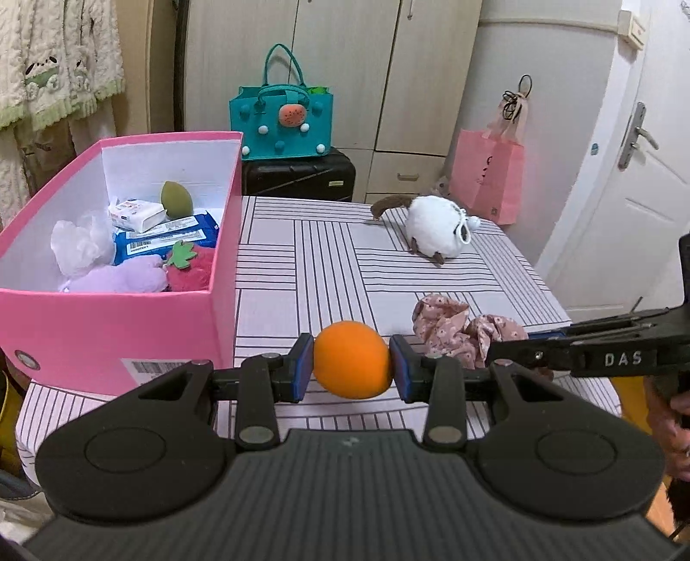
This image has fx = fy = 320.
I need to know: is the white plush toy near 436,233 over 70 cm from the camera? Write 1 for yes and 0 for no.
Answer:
0
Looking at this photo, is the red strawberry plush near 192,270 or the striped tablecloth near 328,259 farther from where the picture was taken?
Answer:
The striped tablecloth
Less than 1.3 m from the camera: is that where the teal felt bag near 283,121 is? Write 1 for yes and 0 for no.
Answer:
1
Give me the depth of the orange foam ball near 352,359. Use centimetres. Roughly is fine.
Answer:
About 14 cm
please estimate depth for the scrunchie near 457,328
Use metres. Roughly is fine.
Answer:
About 0.21 m
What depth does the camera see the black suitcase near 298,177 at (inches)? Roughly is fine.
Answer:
About 37 in
